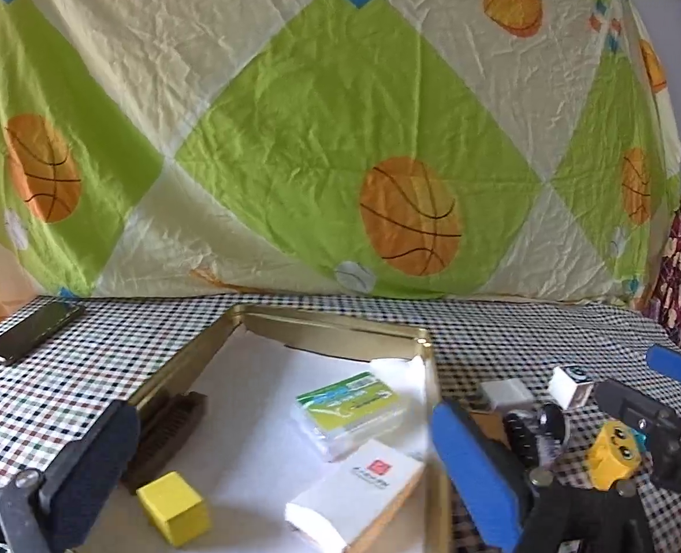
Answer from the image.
### Work out how far pixel (518, 448) is from the camera's viewpoint. No need to be exact.
0.22 metres

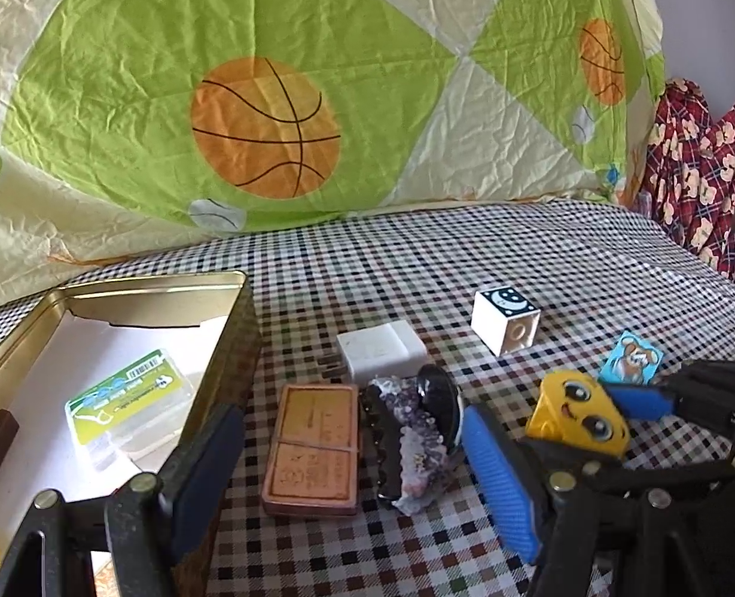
### Work out how far pixel (98, 509) is from the camera's viewpoint. No need to be exact.
0.06 metres

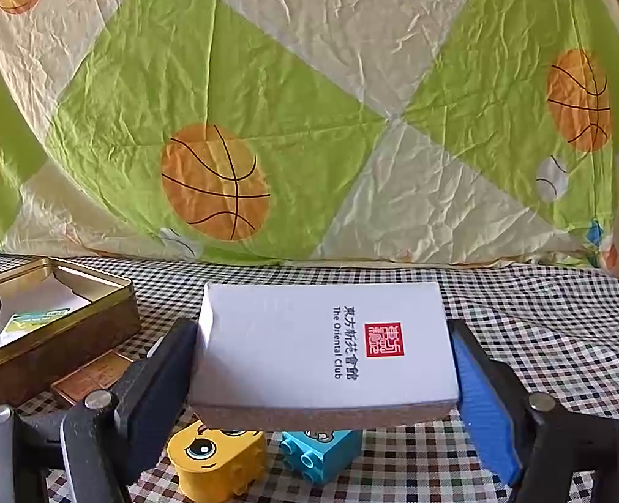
### Work out how far pixel (234, 160) is from the camera's viewpoint. No need to be exact.
0.48 metres

